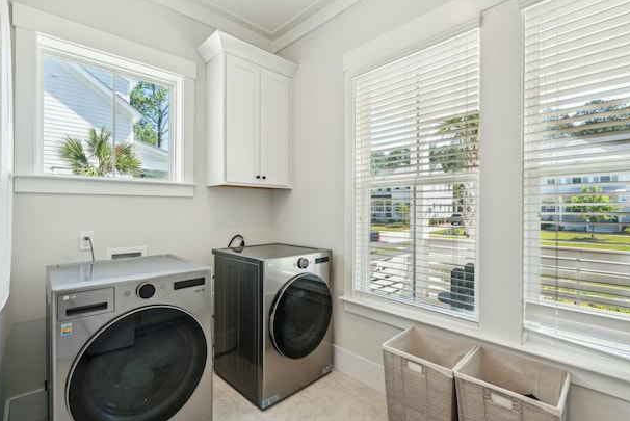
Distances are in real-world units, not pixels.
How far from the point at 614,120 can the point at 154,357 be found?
7.26 feet

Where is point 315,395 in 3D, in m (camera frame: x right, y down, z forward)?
(0.00, 1.19, 2.04)

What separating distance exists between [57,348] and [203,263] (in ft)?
4.31

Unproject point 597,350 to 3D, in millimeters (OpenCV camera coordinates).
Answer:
(1179, 587, 1348)

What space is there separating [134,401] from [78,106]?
1.79 m

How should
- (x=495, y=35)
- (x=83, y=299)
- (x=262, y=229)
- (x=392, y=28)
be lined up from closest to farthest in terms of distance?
(x=83, y=299)
(x=495, y=35)
(x=392, y=28)
(x=262, y=229)

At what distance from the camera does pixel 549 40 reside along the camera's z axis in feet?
4.81

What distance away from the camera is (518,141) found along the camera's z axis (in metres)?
1.53

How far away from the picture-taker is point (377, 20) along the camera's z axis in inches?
83.0

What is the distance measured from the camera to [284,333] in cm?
196

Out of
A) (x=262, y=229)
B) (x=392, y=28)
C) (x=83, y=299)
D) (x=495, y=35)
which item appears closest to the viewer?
(x=83, y=299)

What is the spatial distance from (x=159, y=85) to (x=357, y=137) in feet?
4.98

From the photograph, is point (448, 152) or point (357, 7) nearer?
point (448, 152)

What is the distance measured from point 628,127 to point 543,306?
2.71ft

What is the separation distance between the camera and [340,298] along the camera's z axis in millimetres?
2294

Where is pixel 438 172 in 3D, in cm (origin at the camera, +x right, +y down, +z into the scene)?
(71, -22, 186)

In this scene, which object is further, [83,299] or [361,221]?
[361,221]

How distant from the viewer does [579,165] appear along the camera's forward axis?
4.60ft

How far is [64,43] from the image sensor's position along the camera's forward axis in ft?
6.23

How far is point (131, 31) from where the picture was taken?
213cm

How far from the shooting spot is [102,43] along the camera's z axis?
2001mm

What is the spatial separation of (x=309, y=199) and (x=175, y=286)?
4.39ft

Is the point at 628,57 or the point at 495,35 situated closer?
the point at 628,57
